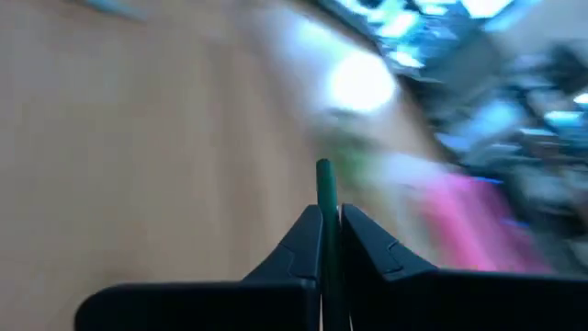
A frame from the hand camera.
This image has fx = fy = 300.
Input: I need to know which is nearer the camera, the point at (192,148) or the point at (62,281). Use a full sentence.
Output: Between the point at (192,148) and the point at (62,281), the one that comes first in depth is the point at (62,281).
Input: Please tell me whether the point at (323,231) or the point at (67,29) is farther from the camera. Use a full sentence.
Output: Between the point at (323,231) and the point at (67,29), the one lying at greater depth is the point at (67,29).
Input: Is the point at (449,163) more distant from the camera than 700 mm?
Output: Nope
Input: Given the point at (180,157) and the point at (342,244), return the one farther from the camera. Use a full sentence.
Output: Between the point at (180,157) and the point at (342,244), the object deeper in the scene is the point at (180,157).
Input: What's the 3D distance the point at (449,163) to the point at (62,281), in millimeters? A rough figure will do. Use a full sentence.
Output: The Euclidean distance from the point at (449,163) to the point at (62,281) measures 528 mm.
